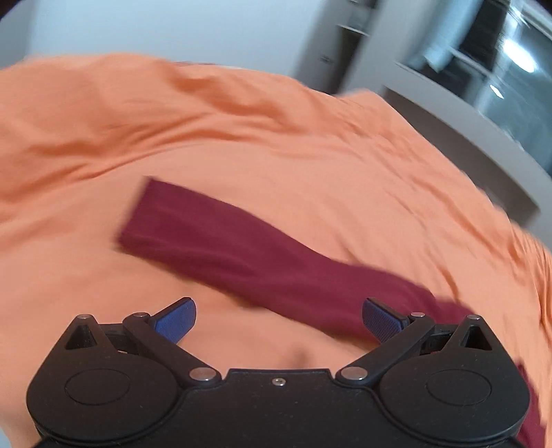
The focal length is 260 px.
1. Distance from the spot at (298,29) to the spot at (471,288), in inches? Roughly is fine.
I'd say 68 in.
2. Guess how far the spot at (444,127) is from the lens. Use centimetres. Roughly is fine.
Roughly 140 cm.
